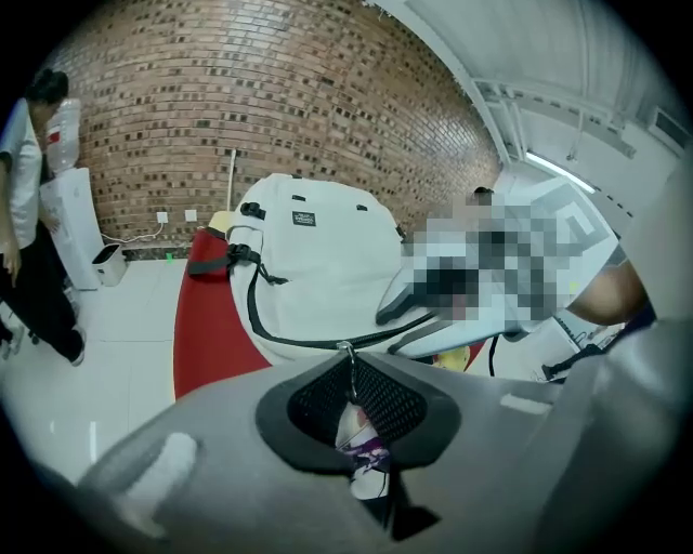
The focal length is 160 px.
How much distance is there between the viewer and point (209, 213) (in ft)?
3.252

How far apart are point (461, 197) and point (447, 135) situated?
120.0cm

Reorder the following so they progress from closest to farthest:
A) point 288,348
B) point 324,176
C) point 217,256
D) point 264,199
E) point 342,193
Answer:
point 288,348
point 217,256
point 264,199
point 342,193
point 324,176

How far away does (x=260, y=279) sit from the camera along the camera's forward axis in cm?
22.0

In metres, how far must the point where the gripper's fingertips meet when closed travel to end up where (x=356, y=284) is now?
0.147

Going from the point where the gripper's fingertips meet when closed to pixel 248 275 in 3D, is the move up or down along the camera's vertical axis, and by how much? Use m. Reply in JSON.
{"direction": "up", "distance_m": 0.049}

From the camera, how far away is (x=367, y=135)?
1.140 metres

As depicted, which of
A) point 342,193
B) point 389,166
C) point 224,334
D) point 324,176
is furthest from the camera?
point 389,166

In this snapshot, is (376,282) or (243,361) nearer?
(243,361)

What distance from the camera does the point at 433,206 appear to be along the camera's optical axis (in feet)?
6.933

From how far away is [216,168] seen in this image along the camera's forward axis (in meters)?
0.826

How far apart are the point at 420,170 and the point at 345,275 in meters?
1.969

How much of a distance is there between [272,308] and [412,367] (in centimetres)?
17.4

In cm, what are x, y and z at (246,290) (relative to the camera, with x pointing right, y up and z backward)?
(-14.2, -2.5, -20.3)

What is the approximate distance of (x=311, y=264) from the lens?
0.255 meters

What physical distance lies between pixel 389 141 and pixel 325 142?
0.615m

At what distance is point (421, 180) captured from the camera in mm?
1711

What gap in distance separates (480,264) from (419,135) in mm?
1930

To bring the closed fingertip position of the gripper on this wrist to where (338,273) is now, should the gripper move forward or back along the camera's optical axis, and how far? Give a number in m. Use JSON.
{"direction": "forward", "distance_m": 0.147}

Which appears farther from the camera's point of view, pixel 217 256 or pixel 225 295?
pixel 217 256

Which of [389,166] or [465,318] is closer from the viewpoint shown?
[465,318]

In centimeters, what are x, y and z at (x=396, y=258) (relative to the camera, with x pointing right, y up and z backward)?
(9.5, 2.9, -32.1)

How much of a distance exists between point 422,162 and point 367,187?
30.12 inches

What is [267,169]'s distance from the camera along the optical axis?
101.1 cm

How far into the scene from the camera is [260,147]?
0.888 metres

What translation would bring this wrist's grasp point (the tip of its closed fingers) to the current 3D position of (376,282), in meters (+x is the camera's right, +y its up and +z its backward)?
(0.036, 0.036, -0.155)

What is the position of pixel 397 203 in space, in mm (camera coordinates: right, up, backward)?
(570, 808, -1800)
